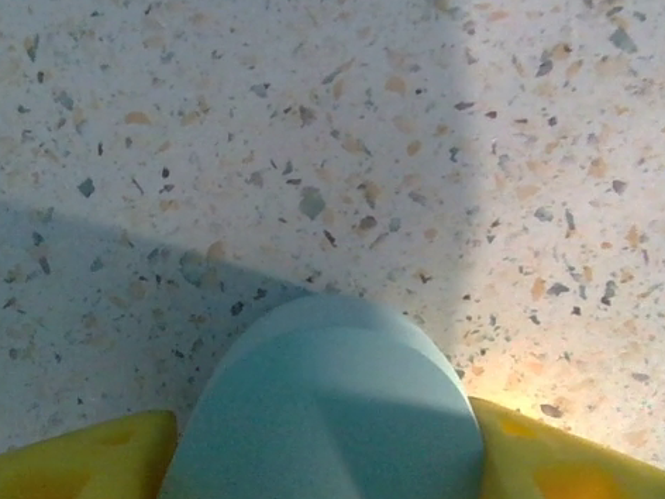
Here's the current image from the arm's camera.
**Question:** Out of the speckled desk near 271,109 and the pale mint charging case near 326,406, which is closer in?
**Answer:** the pale mint charging case

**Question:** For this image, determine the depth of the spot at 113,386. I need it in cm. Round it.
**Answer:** That's 10cm.

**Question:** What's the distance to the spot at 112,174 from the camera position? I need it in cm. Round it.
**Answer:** I'd say 9cm.

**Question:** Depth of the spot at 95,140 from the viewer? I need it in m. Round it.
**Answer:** About 0.09m from the camera.

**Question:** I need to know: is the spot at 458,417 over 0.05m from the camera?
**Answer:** Yep.

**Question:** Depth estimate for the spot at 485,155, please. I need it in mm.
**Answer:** The depth is 90mm.

